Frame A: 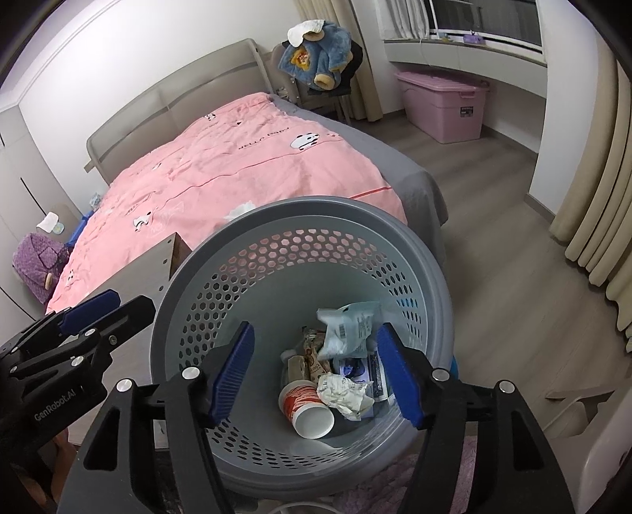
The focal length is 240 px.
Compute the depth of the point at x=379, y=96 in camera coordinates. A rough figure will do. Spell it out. one hundred sixty-seven centimetres
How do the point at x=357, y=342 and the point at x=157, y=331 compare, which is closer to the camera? the point at x=157, y=331
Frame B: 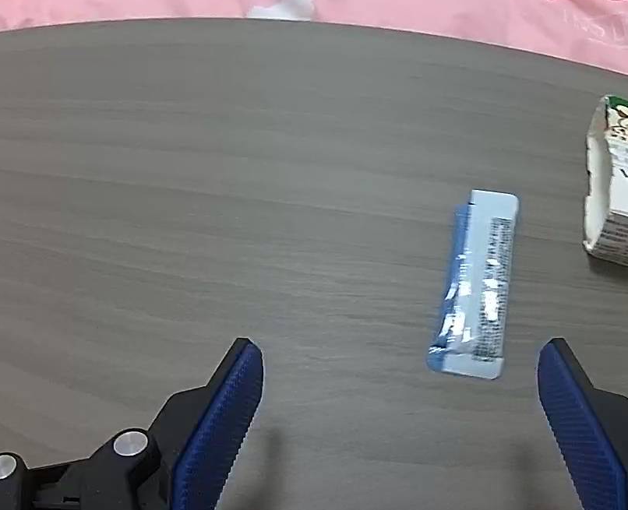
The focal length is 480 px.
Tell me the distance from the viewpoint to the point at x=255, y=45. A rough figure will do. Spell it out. twenty-six centimetres
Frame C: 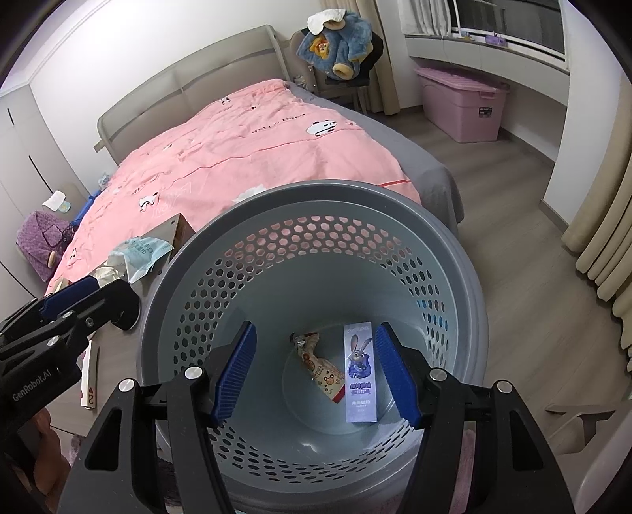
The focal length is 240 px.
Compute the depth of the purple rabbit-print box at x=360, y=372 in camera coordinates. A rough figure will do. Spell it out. thirty-one centimetres
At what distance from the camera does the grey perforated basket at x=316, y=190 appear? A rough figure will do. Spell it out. twenty-one centimetres
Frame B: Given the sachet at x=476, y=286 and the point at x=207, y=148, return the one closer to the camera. the sachet at x=476, y=286
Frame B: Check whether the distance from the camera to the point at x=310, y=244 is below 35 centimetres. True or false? true
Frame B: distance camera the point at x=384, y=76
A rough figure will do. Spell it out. twenty-four centimetres
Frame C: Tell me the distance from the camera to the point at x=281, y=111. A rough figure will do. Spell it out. eighty-five centimetres
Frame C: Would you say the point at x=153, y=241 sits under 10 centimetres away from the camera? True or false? false
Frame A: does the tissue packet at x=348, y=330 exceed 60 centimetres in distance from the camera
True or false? false
